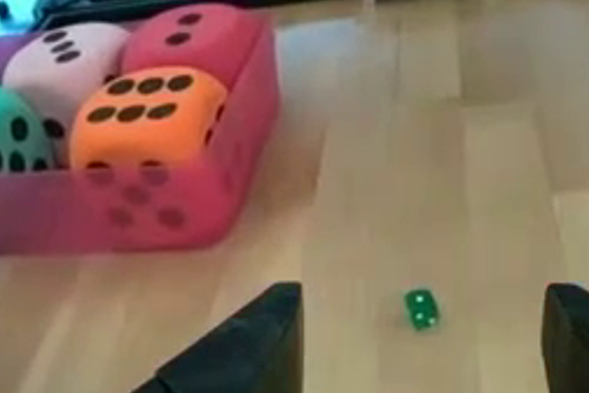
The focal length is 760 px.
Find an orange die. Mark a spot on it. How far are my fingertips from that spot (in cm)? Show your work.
Where the fingertips would meet: pixel (416, 317), depth ≈ 11.0 cm
Orange die: pixel (148, 115), depth ≈ 43.3 cm
Forward = object depth - fingertip depth = 43.3 - 11.0 = 32.3 cm
Right of the fingertips ≈ -12.3 cm
Down from the fingertips ≈ -5.9 cm
Distance = √(forward² + right² + down²) = √(32.3² + (-12.3)² + (-5.9)²) = 35.1 cm
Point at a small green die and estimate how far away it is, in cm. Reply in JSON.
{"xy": [419, 298], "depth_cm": 38.1}
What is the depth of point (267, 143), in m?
0.541
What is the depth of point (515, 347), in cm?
36.4
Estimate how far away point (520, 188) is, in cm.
45.4
